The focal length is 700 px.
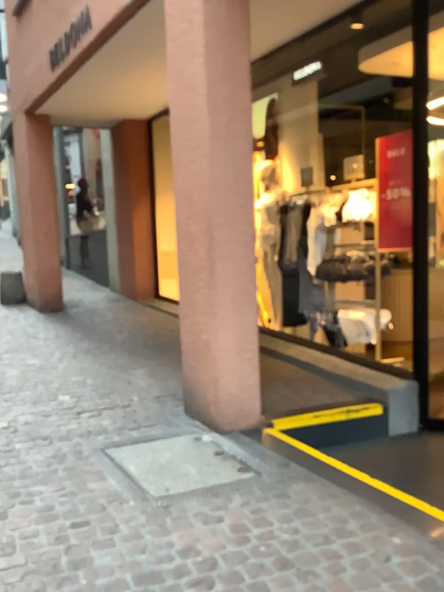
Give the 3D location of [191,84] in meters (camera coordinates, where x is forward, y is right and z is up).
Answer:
(3.93, -0.17, 1.16)

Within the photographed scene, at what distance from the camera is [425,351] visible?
4484 millimetres

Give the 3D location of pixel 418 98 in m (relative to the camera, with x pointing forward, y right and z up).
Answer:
(4.47, 1.22, 1.23)

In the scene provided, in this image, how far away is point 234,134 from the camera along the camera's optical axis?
383cm

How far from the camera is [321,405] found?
4535mm

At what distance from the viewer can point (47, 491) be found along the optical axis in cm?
310

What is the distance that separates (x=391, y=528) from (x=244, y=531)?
562mm

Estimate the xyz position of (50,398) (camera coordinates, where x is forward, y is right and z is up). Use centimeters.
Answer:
(456, -113, -67)

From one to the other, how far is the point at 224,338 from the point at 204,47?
1.56 m

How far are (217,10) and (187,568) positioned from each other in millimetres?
2836

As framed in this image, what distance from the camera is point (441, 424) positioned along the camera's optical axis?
4563 mm

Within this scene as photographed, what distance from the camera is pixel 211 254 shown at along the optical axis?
384 cm

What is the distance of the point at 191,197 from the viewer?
3.87 meters

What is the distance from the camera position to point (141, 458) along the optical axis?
3526 mm

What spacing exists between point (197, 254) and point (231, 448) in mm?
1064

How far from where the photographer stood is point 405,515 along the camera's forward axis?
277 centimetres
